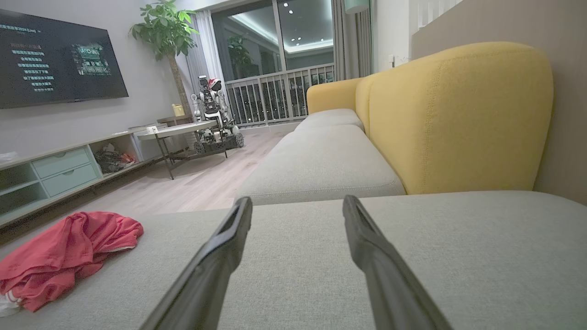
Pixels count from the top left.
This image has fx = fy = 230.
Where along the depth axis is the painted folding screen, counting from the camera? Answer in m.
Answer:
I don't see any painted folding screen in this image.
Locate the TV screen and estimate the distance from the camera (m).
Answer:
[55, 55], 1.93m
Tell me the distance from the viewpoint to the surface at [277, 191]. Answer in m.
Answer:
about 0.73m
